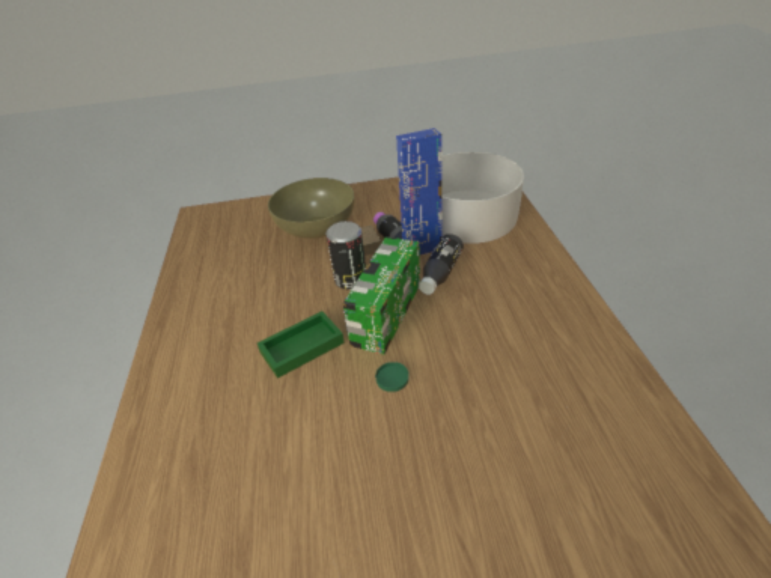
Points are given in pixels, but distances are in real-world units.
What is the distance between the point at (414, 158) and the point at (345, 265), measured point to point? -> 9.2 inches.
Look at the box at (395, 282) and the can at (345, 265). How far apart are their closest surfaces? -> 1.6 inches.
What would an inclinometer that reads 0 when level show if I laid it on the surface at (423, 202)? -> 90°.
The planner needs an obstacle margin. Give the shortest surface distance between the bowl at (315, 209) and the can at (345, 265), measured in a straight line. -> 3.6 inches.
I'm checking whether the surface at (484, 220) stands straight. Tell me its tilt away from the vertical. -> 2°.
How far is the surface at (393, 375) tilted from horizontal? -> 1°.
